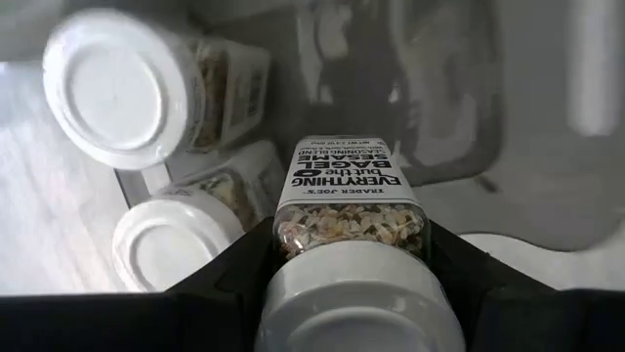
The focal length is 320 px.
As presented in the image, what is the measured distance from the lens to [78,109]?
0.10 m

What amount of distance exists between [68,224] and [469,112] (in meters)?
0.30

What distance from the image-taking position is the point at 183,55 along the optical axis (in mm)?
95

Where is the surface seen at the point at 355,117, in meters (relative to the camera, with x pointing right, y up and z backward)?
(0.026, 0.038, -0.197)

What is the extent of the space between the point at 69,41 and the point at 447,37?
178mm

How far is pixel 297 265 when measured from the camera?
0.211 feet

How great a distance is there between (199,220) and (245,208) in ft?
0.07

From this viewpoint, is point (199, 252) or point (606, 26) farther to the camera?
point (606, 26)

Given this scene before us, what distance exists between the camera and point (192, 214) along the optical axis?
0.10 metres

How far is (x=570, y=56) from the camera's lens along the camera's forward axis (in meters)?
0.17

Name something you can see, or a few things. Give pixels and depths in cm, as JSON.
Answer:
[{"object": "white lid", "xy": [358, 286], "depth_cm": 5.5}, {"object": "white-lidded spice jar", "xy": [349, 209], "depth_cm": 7.9}]

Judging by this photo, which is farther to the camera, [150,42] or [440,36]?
[440,36]

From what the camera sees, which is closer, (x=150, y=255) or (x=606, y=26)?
(x=150, y=255)

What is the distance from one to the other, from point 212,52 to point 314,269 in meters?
0.09

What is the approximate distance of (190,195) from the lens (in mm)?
109

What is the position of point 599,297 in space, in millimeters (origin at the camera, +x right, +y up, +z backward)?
(32, -13, -36)

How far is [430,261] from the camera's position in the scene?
76 millimetres

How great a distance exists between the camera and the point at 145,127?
95 millimetres
